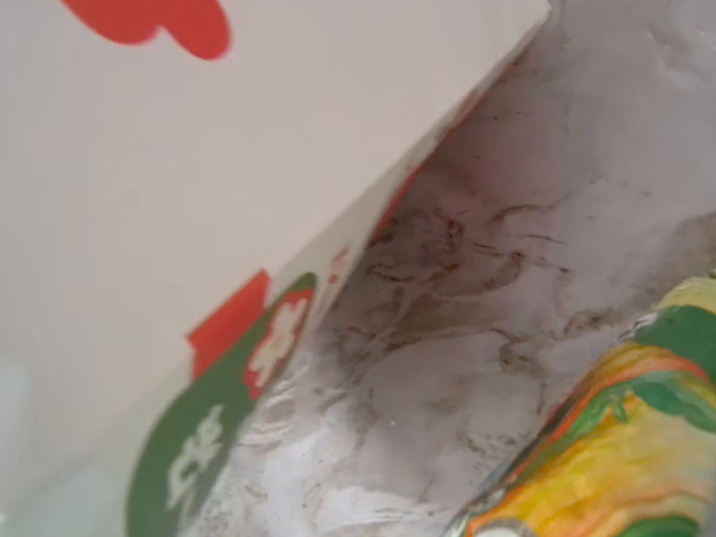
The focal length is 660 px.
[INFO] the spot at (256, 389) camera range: 5.6 in
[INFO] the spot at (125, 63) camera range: 4.4 in
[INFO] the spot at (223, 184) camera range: 4.7 in
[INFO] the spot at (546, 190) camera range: 9.9 in
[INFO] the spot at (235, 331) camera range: 4.6 in
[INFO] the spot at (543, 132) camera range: 10.2 in
